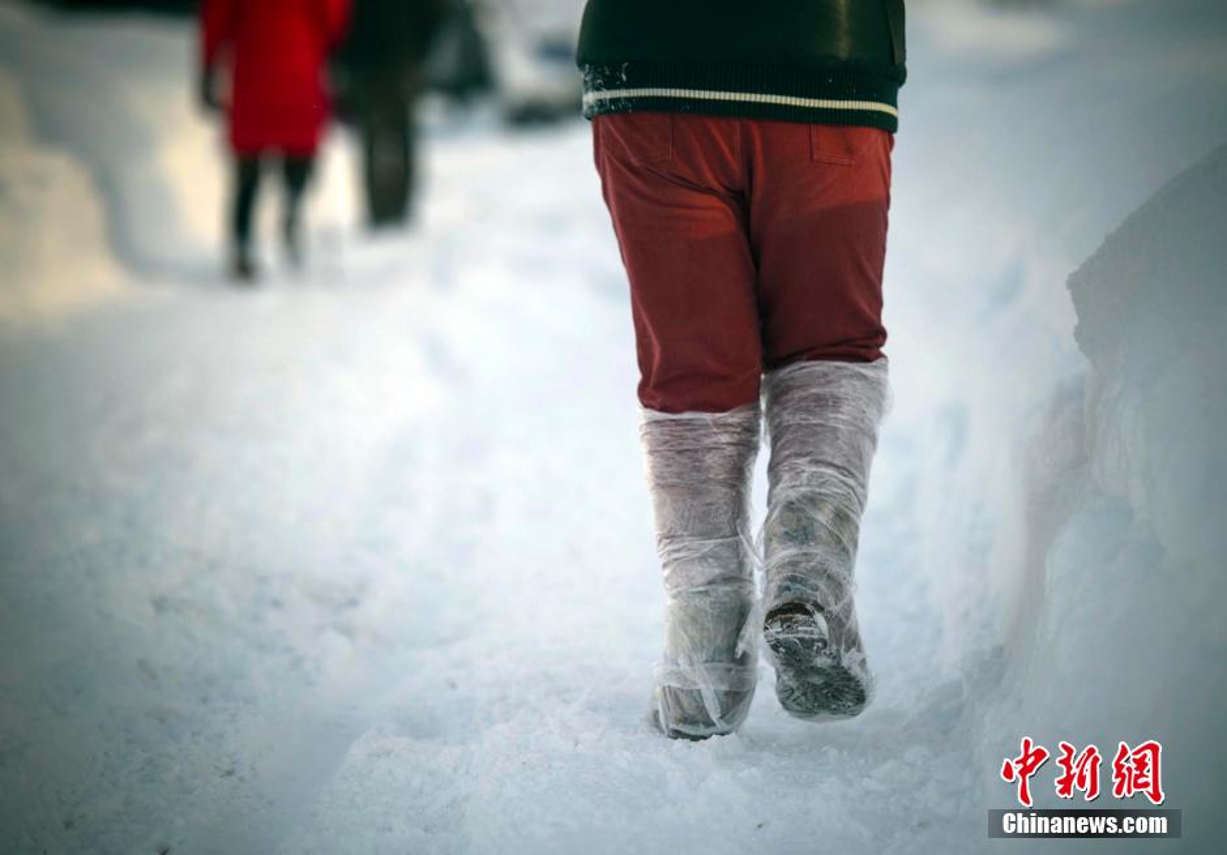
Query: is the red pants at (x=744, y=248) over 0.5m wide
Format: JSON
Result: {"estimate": false}
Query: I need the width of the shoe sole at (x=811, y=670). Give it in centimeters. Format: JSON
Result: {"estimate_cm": 8.3}
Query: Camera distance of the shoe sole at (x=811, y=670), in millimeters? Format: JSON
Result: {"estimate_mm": 1521}
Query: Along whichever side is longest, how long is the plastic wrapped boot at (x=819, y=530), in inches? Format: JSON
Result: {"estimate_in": 17.6}
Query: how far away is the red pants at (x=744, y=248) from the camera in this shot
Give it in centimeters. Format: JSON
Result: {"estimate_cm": 165.3}
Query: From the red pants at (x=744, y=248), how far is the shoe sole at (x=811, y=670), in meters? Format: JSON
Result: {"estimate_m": 0.546}
